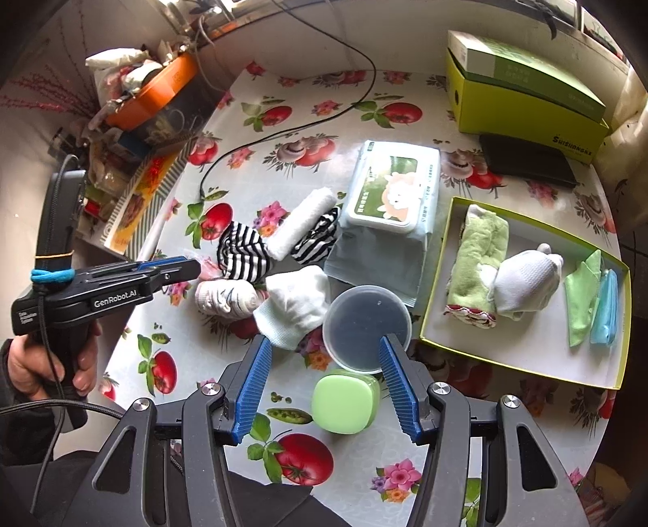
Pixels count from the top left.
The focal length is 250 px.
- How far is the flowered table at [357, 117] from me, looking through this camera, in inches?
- Around 14.1 in
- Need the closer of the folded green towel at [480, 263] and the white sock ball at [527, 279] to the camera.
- The white sock ball
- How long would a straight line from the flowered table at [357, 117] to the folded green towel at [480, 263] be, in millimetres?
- Around 314 mm
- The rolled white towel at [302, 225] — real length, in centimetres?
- Around 10.5 cm
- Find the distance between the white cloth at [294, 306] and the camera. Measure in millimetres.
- Around 233 mm
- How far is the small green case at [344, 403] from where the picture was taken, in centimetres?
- Around 17.3 cm
